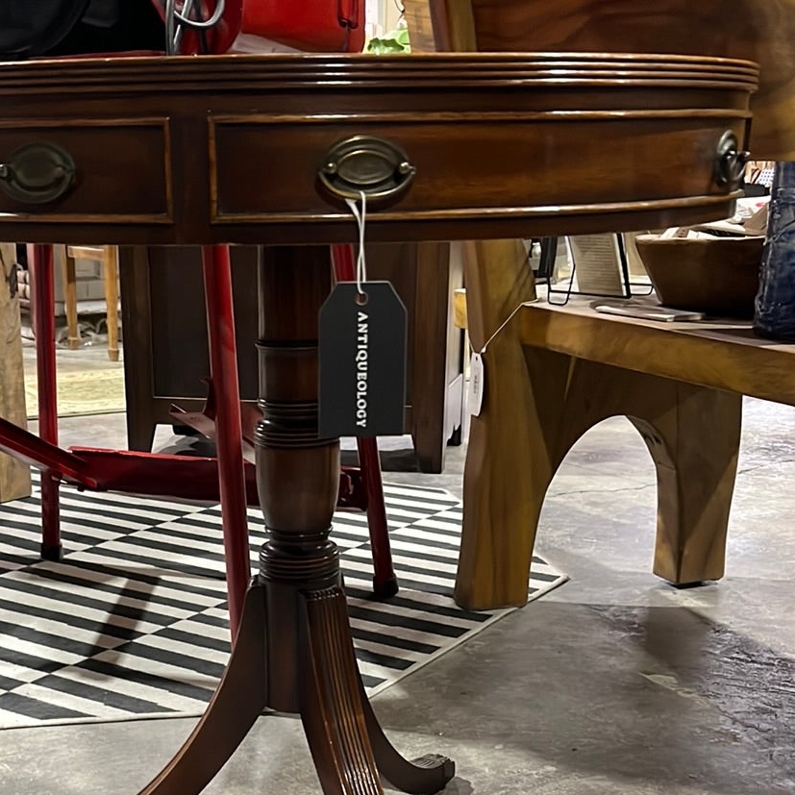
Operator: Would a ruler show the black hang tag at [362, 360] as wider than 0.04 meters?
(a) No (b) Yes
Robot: b
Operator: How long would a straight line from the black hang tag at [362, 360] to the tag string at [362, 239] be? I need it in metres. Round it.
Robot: 0.1 meters
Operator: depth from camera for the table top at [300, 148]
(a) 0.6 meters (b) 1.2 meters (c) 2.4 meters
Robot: b
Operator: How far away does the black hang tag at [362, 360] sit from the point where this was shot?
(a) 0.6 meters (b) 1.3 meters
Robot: b
